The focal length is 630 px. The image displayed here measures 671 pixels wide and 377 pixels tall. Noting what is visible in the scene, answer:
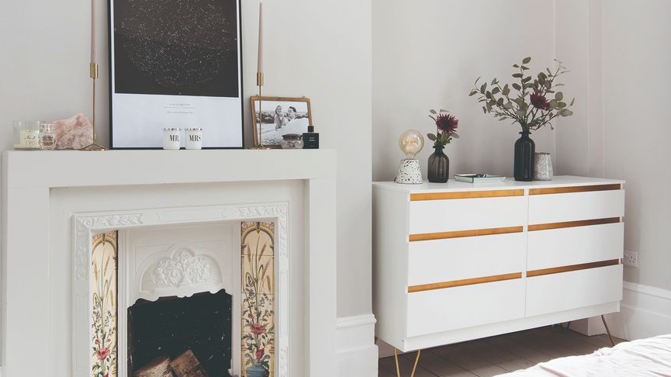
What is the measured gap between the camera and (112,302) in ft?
7.88

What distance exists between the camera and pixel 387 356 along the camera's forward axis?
3.33 meters

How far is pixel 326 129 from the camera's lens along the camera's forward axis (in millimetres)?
2802

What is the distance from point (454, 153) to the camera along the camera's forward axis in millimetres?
3496

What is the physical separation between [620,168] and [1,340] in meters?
3.11

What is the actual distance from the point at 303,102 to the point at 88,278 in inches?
44.2

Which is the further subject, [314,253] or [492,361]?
[492,361]

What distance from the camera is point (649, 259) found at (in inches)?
133

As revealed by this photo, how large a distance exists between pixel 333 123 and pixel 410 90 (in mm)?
716

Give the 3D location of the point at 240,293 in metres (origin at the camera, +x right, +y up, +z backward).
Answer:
(-0.40, -0.44, -2.64)

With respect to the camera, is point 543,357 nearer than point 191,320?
No

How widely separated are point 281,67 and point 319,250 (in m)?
0.80

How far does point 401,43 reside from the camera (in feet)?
10.9

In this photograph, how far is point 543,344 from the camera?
11.6 ft

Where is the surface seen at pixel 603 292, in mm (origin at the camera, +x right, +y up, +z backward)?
(1397, -539, -3234)

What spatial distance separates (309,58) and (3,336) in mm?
1574

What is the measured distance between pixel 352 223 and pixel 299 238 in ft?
1.19

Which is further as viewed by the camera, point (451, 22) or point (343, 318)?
point (451, 22)

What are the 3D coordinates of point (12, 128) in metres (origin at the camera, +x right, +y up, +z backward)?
(-1.13, 0.21, -2.24)

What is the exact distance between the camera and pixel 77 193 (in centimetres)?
217

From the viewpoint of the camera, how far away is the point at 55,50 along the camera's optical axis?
2297 millimetres
